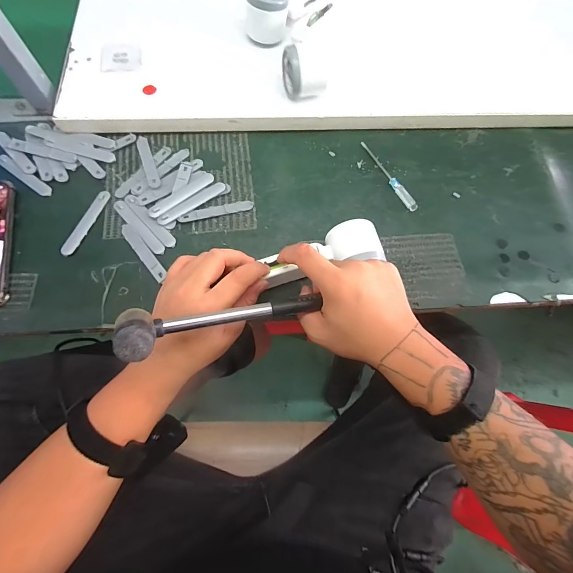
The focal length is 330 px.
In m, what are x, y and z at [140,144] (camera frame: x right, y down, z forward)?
(-0.200, -0.195, 0.454)

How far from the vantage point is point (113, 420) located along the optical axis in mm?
303

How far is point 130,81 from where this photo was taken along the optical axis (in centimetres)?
45.6

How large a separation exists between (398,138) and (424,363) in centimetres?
34.3

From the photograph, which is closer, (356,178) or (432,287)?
(432,287)

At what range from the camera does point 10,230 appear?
396mm

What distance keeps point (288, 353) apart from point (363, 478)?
0.63 meters

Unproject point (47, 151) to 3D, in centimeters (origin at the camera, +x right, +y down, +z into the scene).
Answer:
(-31.6, -17.8, 43.7)

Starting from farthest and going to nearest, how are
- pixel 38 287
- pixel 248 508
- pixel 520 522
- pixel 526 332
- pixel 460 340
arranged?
pixel 526 332 > pixel 460 340 > pixel 248 508 > pixel 38 287 > pixel 520 522

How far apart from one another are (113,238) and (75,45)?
0.997 feet

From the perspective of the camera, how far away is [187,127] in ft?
1.50

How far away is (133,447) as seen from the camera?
0.31 m

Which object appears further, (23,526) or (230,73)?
(230,73)

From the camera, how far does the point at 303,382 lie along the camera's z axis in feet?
3.48

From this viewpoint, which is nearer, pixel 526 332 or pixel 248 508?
pixel 248 508

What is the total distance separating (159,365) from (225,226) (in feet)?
0.62

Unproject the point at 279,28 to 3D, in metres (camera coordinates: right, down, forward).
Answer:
(-0.010, -0.365, 0.469)

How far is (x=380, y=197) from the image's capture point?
17.35 inches

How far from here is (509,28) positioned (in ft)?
1.88

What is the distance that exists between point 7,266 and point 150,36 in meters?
0.38

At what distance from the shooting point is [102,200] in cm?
42.1

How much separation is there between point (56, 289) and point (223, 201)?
8.78 inches

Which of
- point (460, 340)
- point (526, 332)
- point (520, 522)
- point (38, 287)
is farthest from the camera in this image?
point (526, 332)
